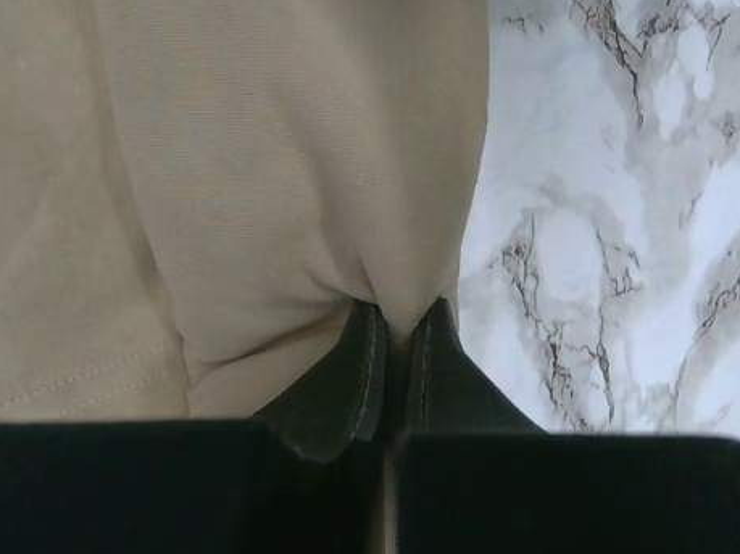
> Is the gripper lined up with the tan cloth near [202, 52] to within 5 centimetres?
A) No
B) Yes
A) No
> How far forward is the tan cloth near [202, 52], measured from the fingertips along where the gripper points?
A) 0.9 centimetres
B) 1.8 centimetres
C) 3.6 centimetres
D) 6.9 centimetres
C) 3.6 centimetres
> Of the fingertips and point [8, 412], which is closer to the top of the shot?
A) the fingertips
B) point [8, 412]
A) the fingertips
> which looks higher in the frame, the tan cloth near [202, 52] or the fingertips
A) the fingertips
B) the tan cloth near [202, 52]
B) the tan cloth near [202, 52]
